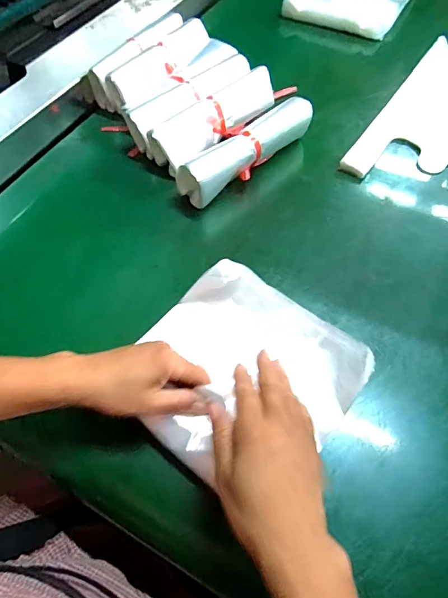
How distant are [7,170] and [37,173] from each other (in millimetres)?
39

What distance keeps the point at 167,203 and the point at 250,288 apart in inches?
7.29

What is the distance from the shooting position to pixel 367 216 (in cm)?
50.5

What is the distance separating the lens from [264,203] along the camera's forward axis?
52.2 cm

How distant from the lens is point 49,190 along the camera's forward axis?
55.2 centimetres

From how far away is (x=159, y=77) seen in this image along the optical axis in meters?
0.597

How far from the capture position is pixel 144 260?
0.483 metres

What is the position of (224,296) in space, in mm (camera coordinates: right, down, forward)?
(0, -3, 422)

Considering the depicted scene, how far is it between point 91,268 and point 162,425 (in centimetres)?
22.9

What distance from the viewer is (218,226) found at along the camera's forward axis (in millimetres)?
504

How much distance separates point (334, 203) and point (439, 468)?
32.2cm

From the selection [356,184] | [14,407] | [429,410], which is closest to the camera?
[14,407]

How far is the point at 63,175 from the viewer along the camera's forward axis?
0.559 meters

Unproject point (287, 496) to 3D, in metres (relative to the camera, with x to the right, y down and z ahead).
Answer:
(0.041, 0.128, 0.260)

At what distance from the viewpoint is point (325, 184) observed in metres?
0.532

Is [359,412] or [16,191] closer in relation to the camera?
[359,412]

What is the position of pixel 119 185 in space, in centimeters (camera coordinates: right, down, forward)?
(-14.4, -15.5, 54.6)

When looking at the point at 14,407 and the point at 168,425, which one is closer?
the point at 14,407

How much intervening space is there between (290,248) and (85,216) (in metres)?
0.272

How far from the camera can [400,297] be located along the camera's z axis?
44.7 cm

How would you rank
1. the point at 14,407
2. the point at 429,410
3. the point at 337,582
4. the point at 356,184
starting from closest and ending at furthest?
the point at 337,582 → the point at 14,407 → the point at 429,410 → the point at 356,184

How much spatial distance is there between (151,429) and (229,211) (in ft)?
0.960

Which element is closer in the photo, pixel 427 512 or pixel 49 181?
pixel 427 512
